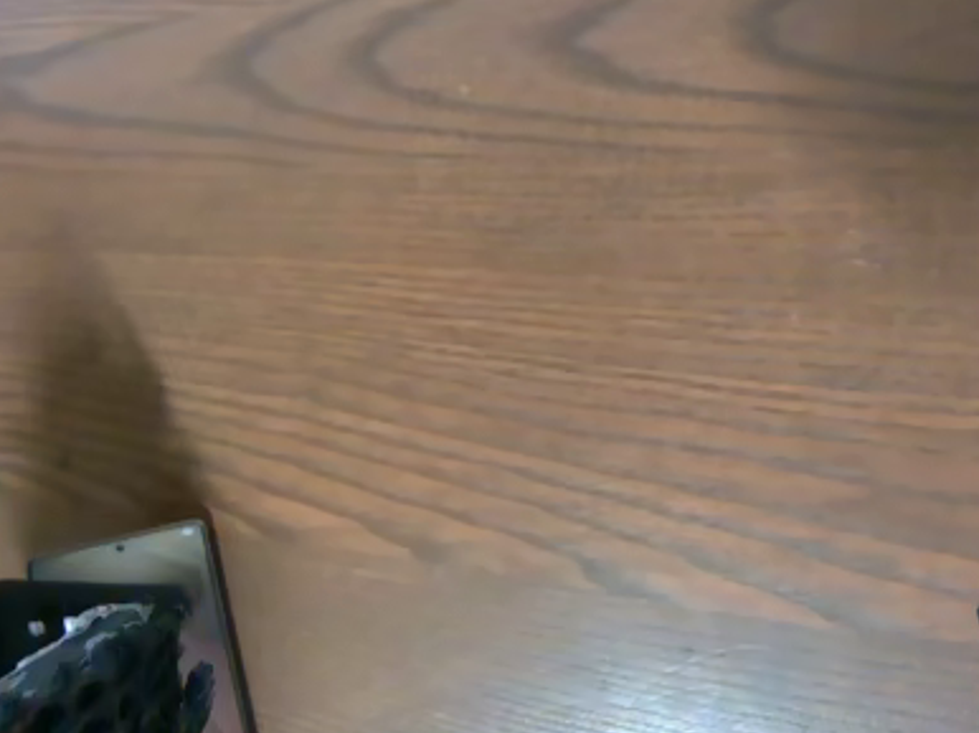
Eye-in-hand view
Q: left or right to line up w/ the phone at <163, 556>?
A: left
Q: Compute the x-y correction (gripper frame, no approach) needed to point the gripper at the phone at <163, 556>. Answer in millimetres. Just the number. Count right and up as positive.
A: (-198, -190)
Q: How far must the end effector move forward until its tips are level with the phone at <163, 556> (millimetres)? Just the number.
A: 254
